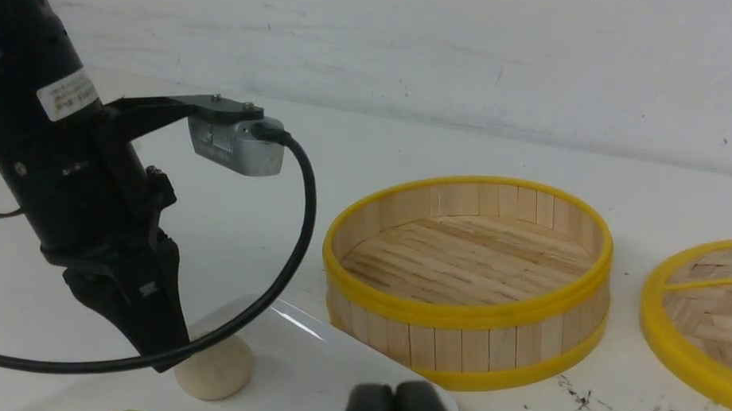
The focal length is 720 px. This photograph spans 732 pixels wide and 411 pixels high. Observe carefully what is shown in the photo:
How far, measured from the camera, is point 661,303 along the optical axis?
47.6cm

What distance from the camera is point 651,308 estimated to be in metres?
0.474

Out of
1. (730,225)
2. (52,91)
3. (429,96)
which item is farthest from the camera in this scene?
(429,96)

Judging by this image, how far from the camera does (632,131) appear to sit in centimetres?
72.2

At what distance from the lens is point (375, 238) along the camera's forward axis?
0.558 metres

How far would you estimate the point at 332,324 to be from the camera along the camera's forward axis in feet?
1.635

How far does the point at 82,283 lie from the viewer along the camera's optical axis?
0.359 m

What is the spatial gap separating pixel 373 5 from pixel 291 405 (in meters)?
0.522

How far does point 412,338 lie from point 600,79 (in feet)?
1.313

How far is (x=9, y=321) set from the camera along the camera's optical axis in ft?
1.775

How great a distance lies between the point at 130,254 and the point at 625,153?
543mm

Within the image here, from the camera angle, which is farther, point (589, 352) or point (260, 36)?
point (260, 36)

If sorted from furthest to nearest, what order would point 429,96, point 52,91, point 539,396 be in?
point 429,96 → point 539,396 → point 52,91

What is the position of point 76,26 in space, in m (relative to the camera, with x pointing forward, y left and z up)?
(1.134, 0.451, 0.279)

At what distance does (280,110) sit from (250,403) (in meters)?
0.545

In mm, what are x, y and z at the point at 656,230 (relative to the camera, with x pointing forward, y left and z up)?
(598, -237, -21)

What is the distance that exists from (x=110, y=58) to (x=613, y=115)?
29.96 inches

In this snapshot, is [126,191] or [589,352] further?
[589,352]

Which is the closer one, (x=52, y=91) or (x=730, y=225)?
(x=52, y=91)

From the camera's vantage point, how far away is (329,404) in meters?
0.434

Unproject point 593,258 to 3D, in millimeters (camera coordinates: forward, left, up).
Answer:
(505, -158, -37)

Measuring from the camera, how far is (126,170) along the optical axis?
343 mm

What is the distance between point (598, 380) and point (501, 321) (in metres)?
0.081
